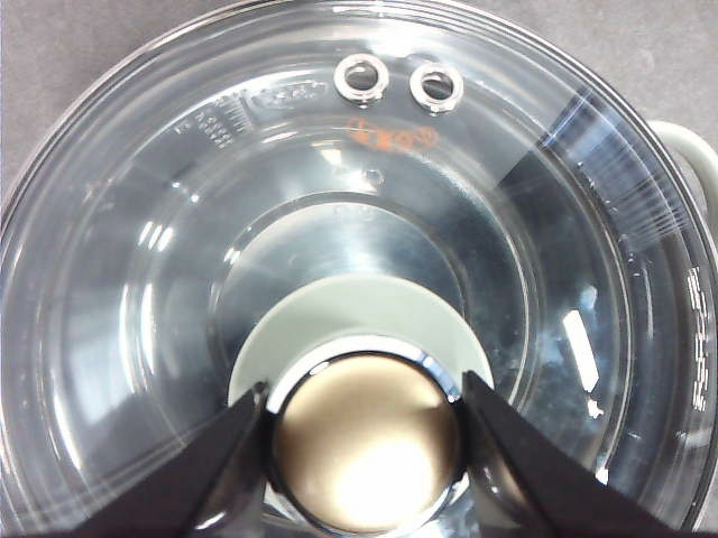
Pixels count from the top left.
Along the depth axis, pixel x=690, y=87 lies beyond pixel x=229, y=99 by 14.0cm.
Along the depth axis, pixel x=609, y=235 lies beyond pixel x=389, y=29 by 2.9cm.
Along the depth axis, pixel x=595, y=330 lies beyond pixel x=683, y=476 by 4.9cm.
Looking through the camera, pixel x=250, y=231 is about 25.4cm away.
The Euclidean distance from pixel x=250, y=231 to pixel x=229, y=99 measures 8.9cm.
